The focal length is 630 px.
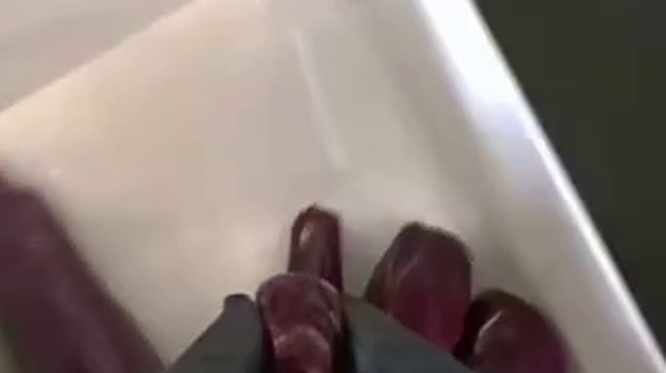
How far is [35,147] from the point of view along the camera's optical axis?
0.147 m

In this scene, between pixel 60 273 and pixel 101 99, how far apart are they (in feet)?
0.145

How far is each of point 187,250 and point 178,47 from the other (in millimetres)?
50

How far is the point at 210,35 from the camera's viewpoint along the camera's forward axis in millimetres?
150

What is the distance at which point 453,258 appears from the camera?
131 mm

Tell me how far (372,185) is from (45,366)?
3.46 inches

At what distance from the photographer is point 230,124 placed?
0.150 meters

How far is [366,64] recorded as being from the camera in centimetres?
14.8

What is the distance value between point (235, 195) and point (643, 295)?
10.0 cm

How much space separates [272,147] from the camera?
150mm

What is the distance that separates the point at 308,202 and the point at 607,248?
0.072 m

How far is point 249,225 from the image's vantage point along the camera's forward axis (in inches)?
5.83

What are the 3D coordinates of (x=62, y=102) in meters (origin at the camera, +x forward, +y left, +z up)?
(0.149, 0.068, 0.021)

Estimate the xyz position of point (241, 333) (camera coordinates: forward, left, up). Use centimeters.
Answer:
(8.7, 1.3, -2.1)

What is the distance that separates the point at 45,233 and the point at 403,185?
8.6 centimetres

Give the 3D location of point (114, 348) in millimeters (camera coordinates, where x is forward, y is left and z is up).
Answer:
(136, 50, -37)

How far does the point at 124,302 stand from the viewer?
14.5 centimetres

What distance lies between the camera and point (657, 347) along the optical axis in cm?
15.7
